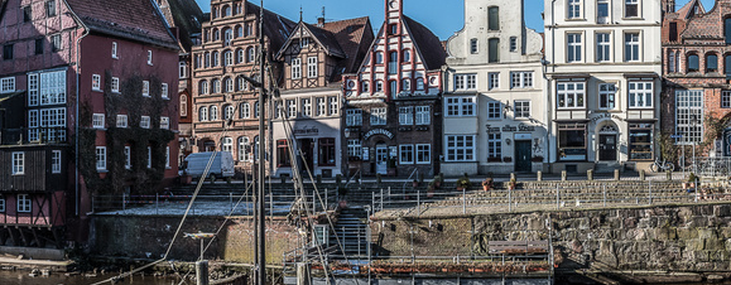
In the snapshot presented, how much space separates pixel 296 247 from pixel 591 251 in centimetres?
1283

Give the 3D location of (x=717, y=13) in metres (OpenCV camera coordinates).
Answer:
(22.60, -8.34, 47.08)

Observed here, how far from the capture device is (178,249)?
4108 centimetres

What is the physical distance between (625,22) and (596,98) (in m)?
5.23

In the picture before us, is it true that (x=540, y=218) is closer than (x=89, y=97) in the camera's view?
Yes

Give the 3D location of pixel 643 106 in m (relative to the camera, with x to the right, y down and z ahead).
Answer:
(17.59, -2.29, 46.95)

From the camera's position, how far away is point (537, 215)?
32990 mm

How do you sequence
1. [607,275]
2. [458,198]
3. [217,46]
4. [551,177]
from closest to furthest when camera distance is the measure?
[607,275] → [458,198] → [551,177] → [217,46]

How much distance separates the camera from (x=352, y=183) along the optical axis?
4387 centimetres

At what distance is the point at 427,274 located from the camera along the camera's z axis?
93.4 ft

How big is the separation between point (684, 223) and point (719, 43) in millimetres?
20143

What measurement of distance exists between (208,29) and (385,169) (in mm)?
17826

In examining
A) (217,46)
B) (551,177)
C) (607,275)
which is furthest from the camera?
(217,46)

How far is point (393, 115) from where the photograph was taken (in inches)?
2023

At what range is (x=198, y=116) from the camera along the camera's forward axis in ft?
197

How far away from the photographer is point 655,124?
46.8 metres

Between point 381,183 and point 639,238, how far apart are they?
16039 mm

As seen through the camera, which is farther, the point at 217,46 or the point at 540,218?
the point at 217,46

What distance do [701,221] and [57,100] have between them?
1362 inches

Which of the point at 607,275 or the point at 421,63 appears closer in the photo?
the point at 607,275

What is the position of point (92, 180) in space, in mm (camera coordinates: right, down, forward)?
(-14610, 2150, 44936)

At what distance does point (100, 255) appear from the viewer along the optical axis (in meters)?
43.7

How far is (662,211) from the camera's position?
31.9 m
